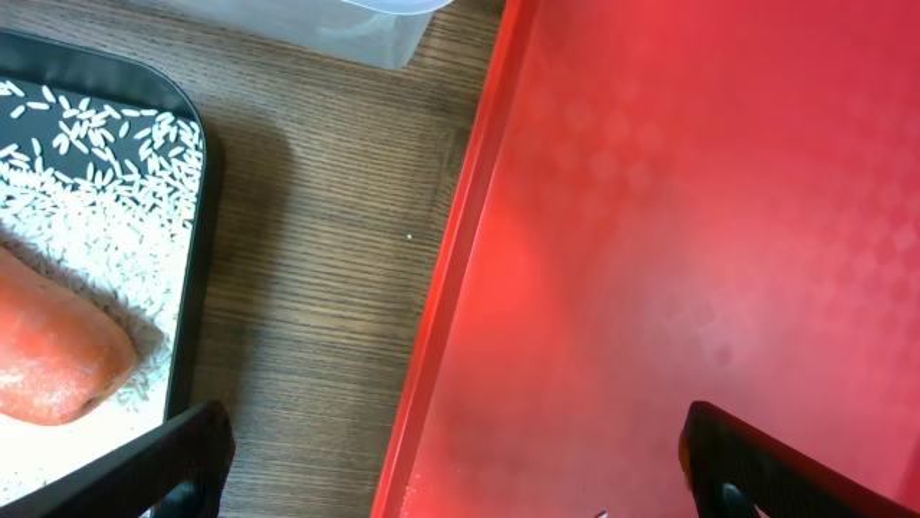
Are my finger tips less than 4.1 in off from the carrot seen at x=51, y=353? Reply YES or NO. NO
